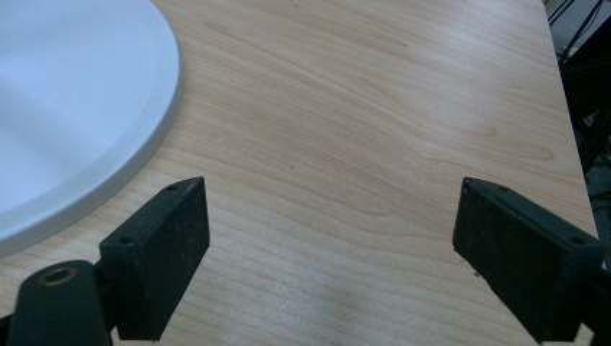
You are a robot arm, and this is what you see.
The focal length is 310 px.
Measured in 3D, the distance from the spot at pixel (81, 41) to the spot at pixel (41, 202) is 9.9 centimeters.
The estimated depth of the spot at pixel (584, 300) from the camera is 6.4 centimeters.
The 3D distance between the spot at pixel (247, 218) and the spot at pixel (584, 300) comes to 11.9 centimeters.
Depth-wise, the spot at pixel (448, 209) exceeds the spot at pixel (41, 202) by 4.6 centimeters.
